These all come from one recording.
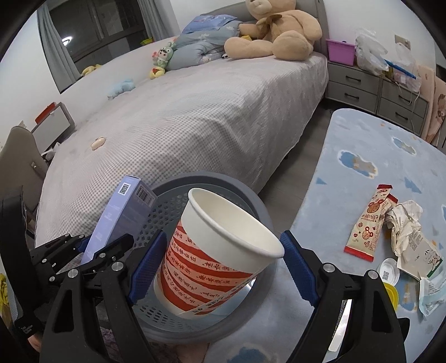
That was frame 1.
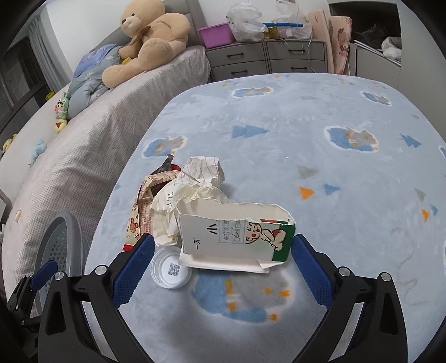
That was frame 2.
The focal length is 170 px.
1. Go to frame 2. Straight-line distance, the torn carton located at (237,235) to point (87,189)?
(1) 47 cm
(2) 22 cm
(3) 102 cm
(1)
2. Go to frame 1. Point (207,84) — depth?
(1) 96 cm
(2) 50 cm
(2)
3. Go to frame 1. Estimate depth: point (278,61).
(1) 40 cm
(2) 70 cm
(2)
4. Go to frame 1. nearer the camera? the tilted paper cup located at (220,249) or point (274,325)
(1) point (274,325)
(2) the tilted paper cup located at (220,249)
(2)
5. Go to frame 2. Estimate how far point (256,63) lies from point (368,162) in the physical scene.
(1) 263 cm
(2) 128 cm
(2)
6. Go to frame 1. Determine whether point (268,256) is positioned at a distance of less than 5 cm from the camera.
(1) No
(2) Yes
(1)
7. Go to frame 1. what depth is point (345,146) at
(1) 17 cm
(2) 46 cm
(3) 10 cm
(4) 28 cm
(4)
